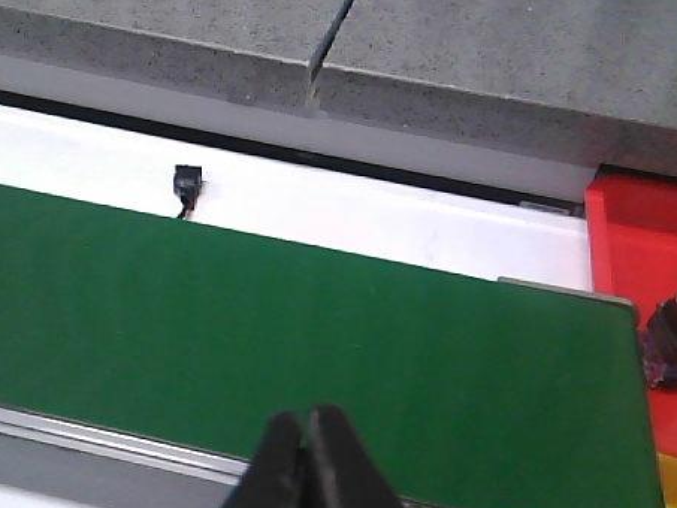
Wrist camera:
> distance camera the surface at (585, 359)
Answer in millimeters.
Approximately 387 mm
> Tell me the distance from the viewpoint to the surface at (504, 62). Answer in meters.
Approximately 0.571 m
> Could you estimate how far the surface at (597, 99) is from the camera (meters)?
Approximately 0.540 m
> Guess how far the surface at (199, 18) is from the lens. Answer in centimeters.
Approximately 57.6 cm
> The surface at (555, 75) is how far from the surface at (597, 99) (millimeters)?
Approximately 39 mm
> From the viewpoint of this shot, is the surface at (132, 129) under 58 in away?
Yes
